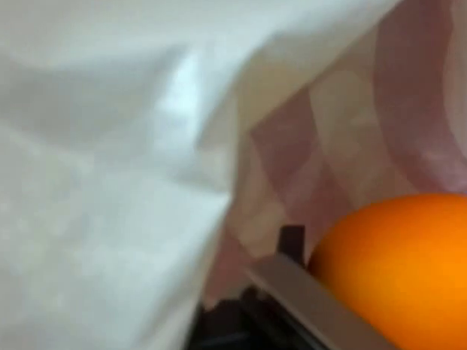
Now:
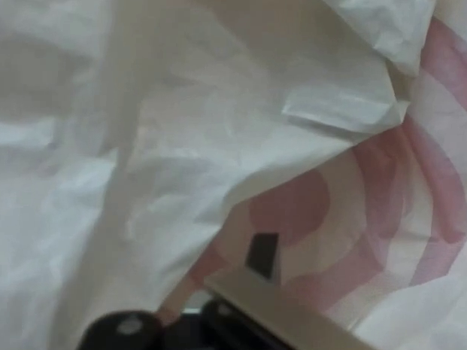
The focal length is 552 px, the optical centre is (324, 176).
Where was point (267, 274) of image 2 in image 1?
on the gripper
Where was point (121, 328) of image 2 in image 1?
on the gripper
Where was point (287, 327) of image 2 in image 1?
on the gripper
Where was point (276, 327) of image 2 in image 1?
on the gripper
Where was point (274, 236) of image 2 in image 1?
on the gripper
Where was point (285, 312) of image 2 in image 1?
on the gripper
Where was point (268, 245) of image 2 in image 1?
on the gripper
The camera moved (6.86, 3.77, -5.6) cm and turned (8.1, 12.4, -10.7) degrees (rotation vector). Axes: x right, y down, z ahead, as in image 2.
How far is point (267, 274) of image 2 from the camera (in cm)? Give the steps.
Same point in image 1: it moves with the camera, so can't triangulate
Estimated depth ≈ 12.9 cm
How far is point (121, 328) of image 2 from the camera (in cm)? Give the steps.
Same point in image 1: it moves with the camera, so can't triangulate
Estimated depth ≈ 9.9 cm
